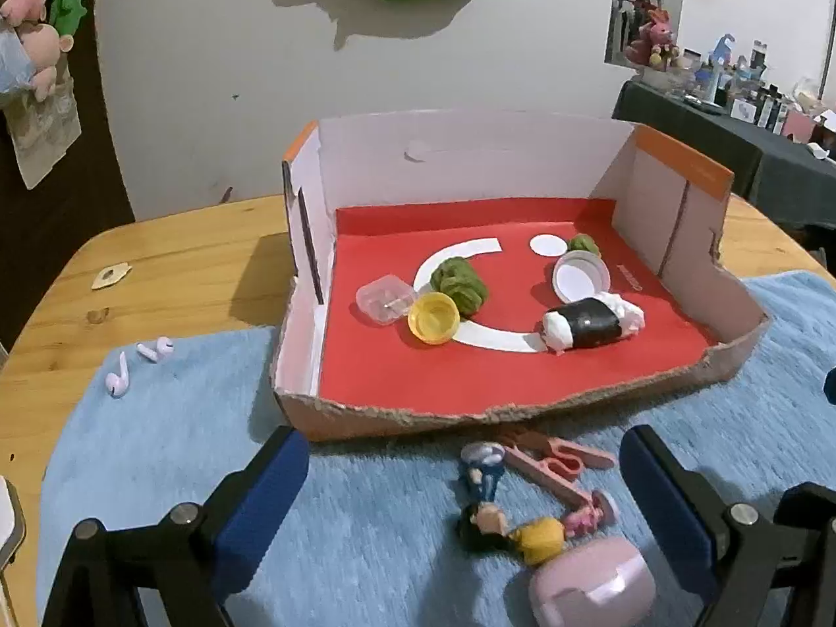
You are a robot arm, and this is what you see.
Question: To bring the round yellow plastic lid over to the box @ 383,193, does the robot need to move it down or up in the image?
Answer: Up.

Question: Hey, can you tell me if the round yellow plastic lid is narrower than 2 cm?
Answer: Nope.

